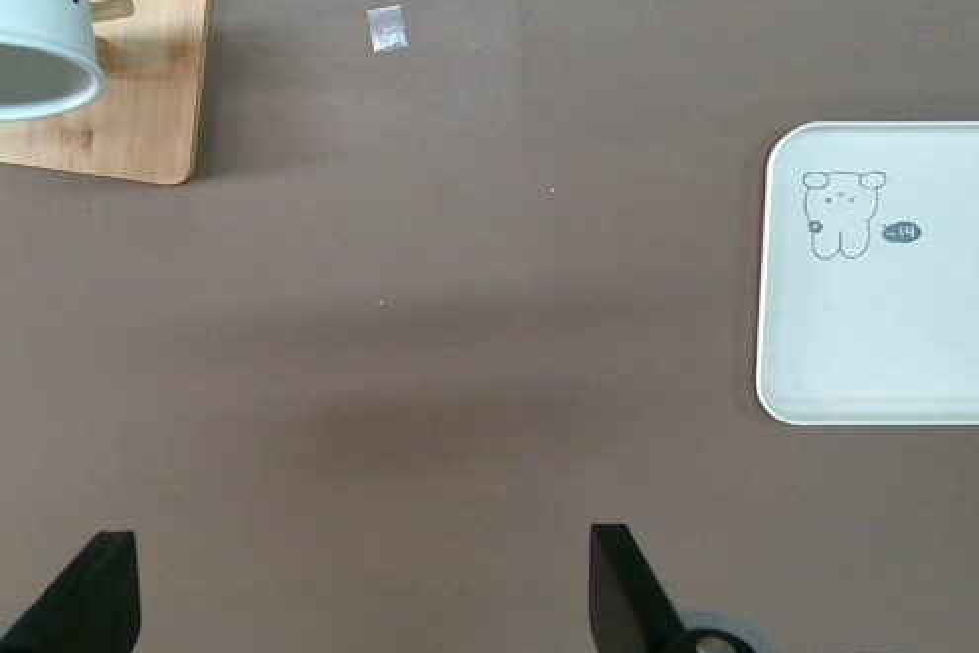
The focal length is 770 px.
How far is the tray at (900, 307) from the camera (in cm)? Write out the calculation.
Physical size ≈ 21.9 cm
Opposite edges: (899, 123), (899, 422)
Size in the image = 422 - 123 = 299 px
Distance from the camera = focal length · physical size / size in the image = 770 · 21.9 / 299 = 56.4 cm
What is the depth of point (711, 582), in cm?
58.6
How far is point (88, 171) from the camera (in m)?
0.54
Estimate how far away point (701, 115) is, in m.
0.54
